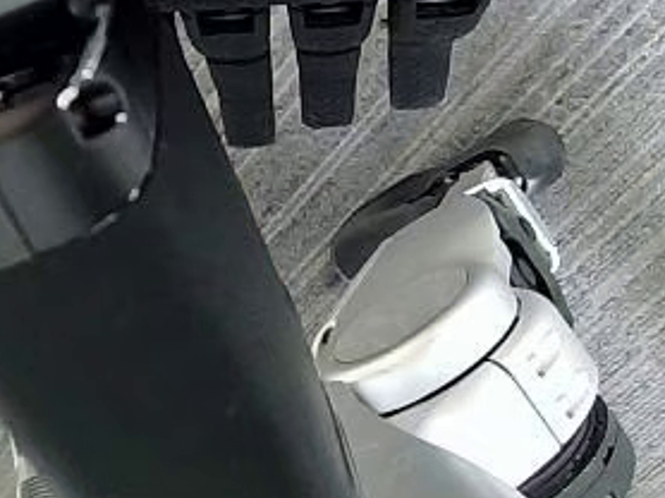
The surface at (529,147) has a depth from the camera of 58.8 cm.
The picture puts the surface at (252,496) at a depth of 8.9 cm.
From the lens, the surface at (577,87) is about 59.5 cm away.
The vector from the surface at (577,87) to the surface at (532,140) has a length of 5.5 cm.
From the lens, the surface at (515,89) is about 60.0 cm away.
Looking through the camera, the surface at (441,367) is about 27.8 cm away.
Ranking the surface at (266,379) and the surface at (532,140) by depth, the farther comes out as the surface at (532,140).
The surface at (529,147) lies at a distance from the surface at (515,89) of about 5.0 cm.
